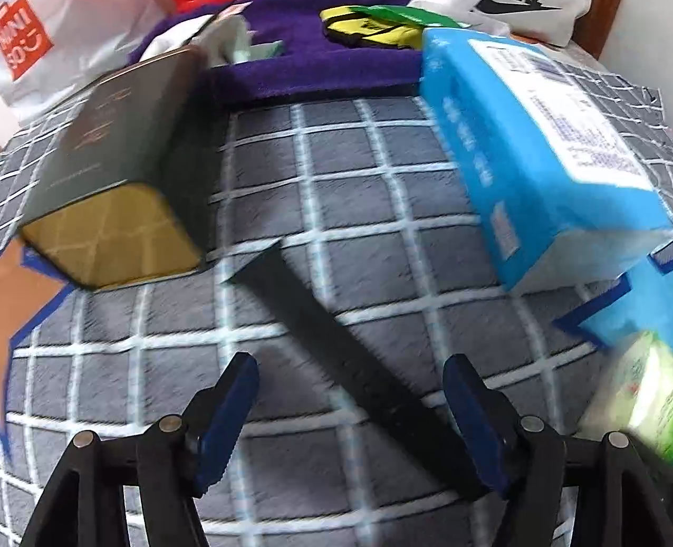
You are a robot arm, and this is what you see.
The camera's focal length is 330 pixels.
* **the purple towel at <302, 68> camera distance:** 17.2 centimeters
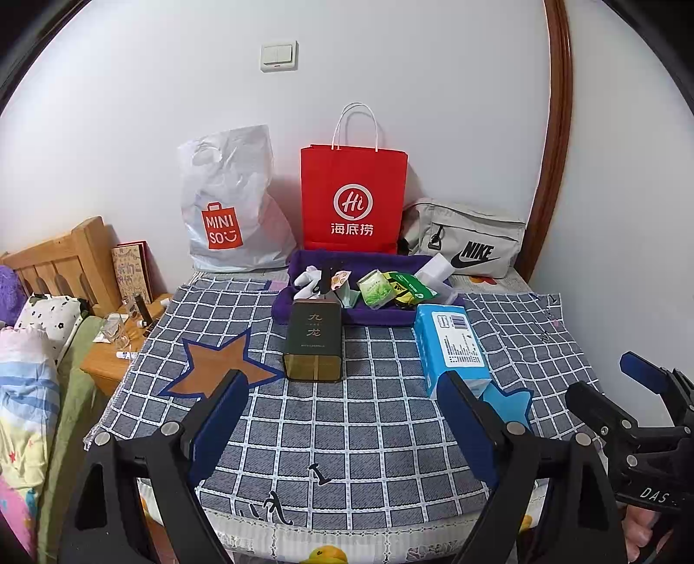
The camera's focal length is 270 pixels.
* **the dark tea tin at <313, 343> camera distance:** 35.4 centimeters
